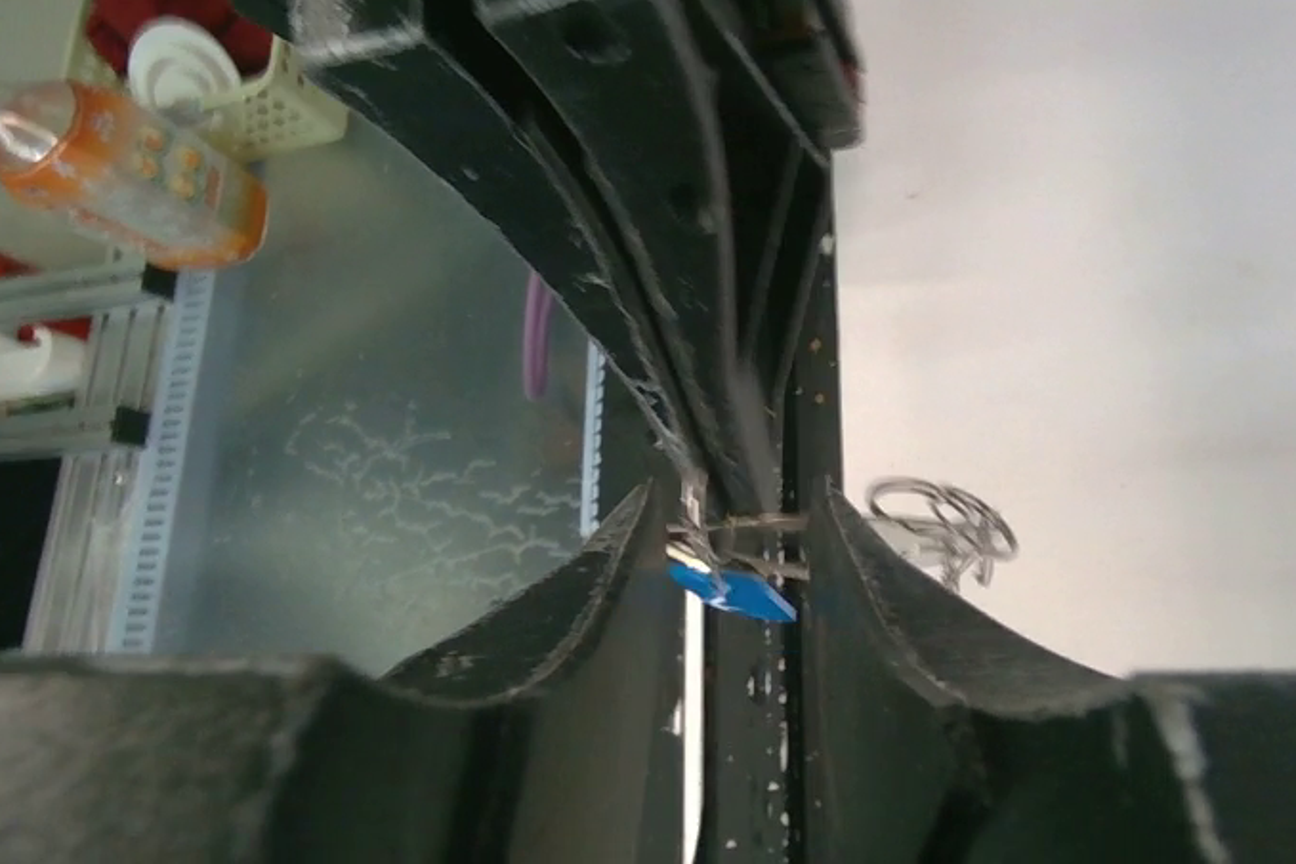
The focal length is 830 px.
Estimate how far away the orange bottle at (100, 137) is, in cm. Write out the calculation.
Real size: about 8.9 cm
Opposite edges: (61, 214), (122, 96)
Size in pixels = sqrt((122 - 61)^2 + (214 - 96)^2) = 133 px
Depth = focal length * real size / size in pixels = 830 * 8.9 / 133 = 55.5 cm
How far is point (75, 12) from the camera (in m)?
0.661
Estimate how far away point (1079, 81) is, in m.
0.508
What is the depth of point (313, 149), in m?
0.659
